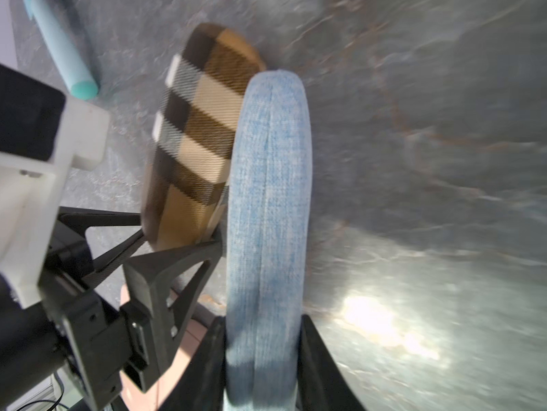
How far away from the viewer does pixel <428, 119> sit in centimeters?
10.8
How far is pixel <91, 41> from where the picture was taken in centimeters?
22.0
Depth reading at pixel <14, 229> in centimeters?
10.2
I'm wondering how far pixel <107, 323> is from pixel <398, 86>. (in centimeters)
17.9
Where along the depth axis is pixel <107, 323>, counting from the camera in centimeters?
11.2
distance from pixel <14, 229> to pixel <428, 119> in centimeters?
20.0
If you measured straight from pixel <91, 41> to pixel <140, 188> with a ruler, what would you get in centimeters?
15.2
